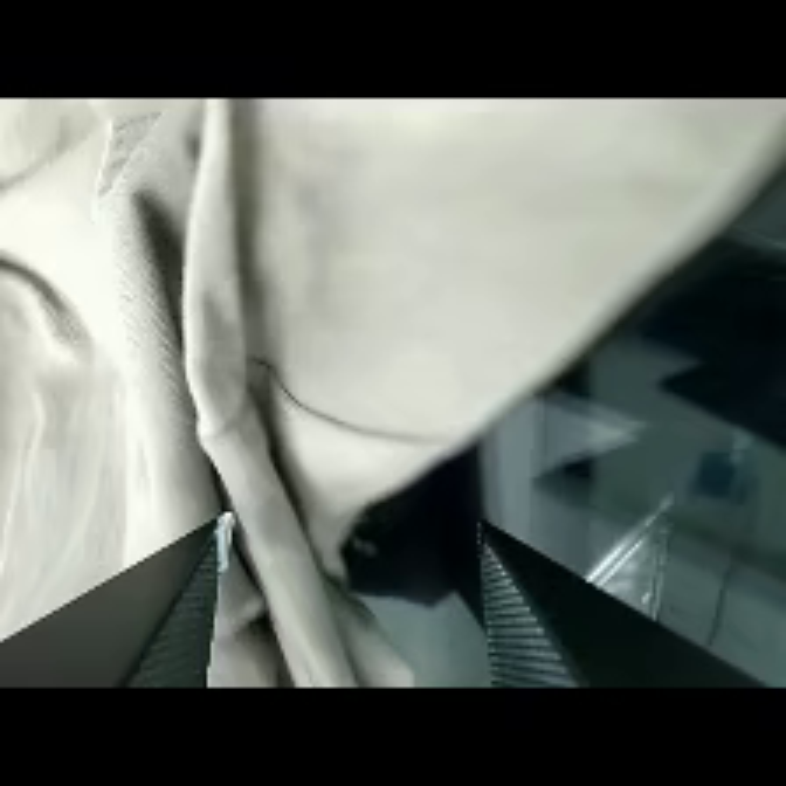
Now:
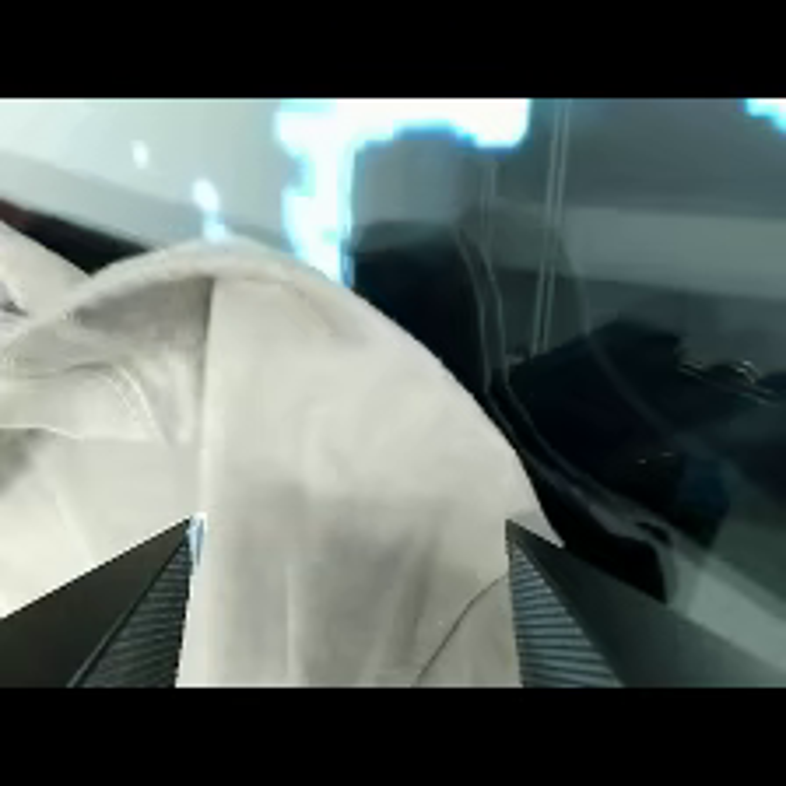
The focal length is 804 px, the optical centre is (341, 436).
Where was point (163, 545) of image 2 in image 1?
on the gripper
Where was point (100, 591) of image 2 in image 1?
on the gripper
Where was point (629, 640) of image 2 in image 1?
on the gripper
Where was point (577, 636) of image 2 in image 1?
on the gripper
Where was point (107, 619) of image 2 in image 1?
on the gripper
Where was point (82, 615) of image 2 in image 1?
on the gripper
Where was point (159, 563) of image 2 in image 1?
on the gripper
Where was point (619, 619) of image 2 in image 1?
on the gripper
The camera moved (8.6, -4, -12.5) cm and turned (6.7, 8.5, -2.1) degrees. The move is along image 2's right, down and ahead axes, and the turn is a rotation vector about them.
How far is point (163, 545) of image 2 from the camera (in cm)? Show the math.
In image 1: it moves with the camera, so can't triangulate
Depth by eye ~ 14.8 cm
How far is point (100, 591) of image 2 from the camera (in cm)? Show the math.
In image 1: it moves with the camera, so can't triangulate
Depth by eye ~ 12.6 cm
